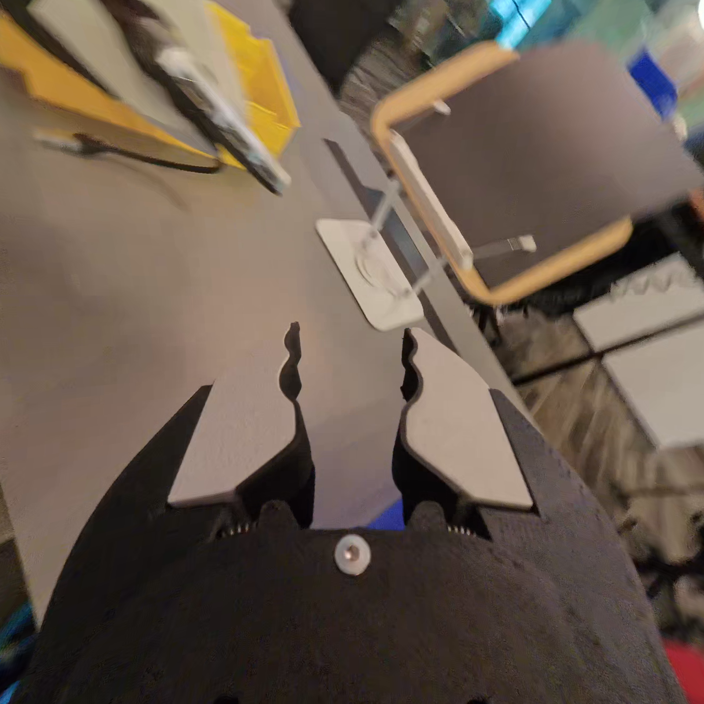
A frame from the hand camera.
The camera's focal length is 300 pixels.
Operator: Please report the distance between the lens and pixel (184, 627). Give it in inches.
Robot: Roughly 1.6 inches.
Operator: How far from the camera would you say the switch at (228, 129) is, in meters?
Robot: Roughly 0.174 meters.
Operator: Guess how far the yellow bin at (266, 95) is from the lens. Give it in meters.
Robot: Roughly 0.481 meters.
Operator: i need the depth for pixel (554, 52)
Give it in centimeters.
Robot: Roughly 43.6 centimeters.
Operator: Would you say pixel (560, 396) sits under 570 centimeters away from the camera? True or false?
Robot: True.
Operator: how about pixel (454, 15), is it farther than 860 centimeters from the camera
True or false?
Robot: False.
